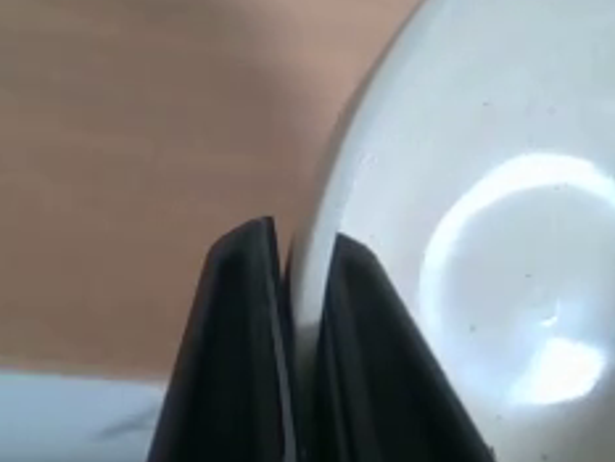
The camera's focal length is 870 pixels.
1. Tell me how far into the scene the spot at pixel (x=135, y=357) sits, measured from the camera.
From the lens, the spot at pixel (x=135, y=357) is about 7.4 inches away.
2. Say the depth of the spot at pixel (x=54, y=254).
The spot at pixel (x=54, y=254) has a depth from the camera of 7.3 inches.
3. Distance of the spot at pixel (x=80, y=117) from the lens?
Seen from the camera, the spot at pixel (x=80, y=117) lies at a depth of 7.9 inches.
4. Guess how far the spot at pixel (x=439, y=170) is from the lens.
The spot at pixel (x=439, y=170) is at a depth of 6.3 inches.
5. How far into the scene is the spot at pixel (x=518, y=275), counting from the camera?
The spot at pixel (x=518, y=275) is at a depth of 6.8 inches.
